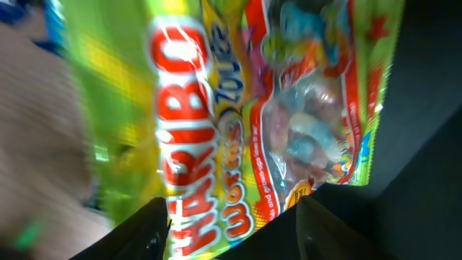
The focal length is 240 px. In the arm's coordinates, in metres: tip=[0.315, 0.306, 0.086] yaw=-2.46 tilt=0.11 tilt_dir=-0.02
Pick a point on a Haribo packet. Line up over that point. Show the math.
Haribo packet: pixel (186, 96)
Going straight down, the gripper lands at: (239, 131)
Offset right in the picture ≈ -0.017 m
Offset up in the picture ≈ 0.045 m
Picture right, in the arm's axes = (cos(yaw), sin(yaw)) = (cos(-2.46), sin(-2.46)) = (-0.777, -0.630)
Picture up, in the arm's axes = (-sin(yaw), cos(yaw)) = (0.630, -0.777)
Move = offset right * picture right + offset up * picture up = -0.017 * (-0.777, -0.630) + 0.045 * (0.630, -0.777) = (0.042, -0.024) m
Target = tip + move = (0.315, 0.306) + (0.042, -0.024) = (0.357, 0.282) m
Length of the move = sqrt(0.042^2 + (-0.024)^2) = 0.048 m
Lined up already (within 0.02 m)? 0.048 >= 0.02, so no
